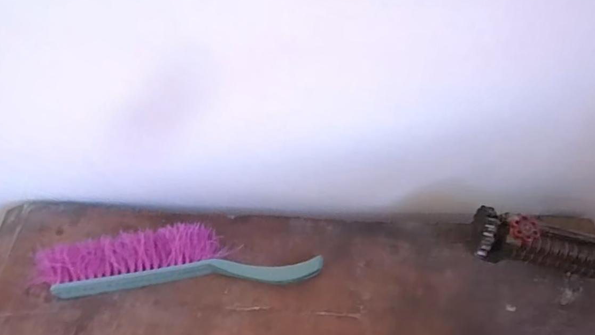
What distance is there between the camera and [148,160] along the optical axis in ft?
6.819

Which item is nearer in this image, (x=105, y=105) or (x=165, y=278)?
(x=165, y=278)

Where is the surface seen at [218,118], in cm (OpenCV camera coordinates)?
(-37.5, -23.5, 206.8)

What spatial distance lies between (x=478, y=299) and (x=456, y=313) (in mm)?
38

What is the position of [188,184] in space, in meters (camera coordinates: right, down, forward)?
(-0.542, 0.089, 2.154)

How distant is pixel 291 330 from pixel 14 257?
0.386 metres

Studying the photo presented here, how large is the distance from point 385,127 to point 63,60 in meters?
1.251

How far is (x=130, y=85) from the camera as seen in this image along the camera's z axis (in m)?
1.876

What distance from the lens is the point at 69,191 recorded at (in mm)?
1889

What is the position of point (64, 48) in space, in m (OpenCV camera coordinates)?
(-0.875, -0.447, 1.680)

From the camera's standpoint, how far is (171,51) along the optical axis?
6.059 ft

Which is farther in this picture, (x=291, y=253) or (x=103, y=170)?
(x=103, y=170)

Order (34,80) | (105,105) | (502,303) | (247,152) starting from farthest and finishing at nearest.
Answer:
1. (247,152)
2. (105,105)
3. (34,80)
4. (502,303)

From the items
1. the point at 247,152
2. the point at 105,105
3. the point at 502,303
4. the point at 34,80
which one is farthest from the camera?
the point at 247,152

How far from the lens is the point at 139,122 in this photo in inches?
77.46

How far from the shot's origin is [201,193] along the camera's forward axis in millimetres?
2206

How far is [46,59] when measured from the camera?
64.92 inches

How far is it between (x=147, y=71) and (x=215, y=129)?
38.1 cm

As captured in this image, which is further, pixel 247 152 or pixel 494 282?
pixel 247 152

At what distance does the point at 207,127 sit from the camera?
2084 millimetres

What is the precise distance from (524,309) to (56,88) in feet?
5.858

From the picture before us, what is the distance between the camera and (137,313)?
539 millimetres

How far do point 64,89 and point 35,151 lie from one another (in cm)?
27.5
